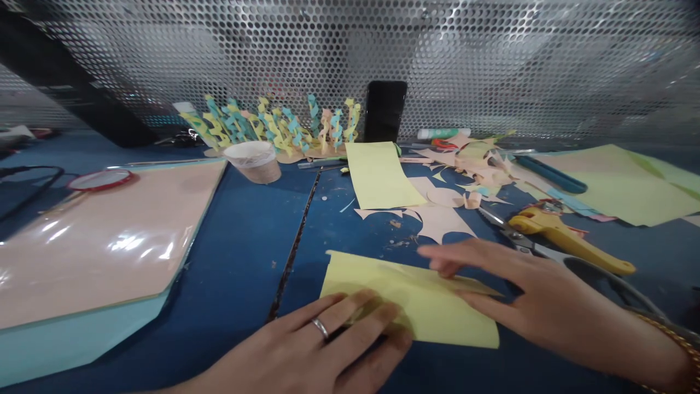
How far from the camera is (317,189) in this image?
0.298 m

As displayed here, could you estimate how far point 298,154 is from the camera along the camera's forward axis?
37.8 cm

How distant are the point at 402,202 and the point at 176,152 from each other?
518 mm

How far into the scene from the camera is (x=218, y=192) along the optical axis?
28.5 centimetres

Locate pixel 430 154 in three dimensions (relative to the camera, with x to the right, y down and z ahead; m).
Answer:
(0.169, -0.120, 0.373)

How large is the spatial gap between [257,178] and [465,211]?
1.120 ft

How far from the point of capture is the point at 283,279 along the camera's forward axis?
18.4 centimetres

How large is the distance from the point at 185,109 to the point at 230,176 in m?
0.196

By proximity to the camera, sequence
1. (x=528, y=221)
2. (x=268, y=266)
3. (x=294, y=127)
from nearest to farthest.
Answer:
(x=268, y=266)
(x=528, y=221)
(x=294, y=127)

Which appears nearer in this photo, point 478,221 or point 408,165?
point 478,221

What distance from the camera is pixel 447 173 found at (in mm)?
340

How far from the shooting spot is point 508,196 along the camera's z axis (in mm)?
292

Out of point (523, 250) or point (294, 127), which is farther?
point (294, 127)

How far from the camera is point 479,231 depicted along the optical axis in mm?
233

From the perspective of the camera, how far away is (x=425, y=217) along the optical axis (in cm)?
25.2

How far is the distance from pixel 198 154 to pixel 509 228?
0.604 metres

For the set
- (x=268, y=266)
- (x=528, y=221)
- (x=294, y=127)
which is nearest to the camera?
(x=268, y=266)

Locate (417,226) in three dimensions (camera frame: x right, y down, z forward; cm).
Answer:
(9.0, 5.5, 24.0)

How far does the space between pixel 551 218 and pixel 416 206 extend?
171 millimetres

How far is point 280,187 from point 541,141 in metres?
0.656

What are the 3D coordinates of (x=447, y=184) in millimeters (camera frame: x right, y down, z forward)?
(174, -30, 315)

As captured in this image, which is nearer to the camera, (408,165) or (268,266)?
(268,266)

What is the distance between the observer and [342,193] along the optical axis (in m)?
0.290
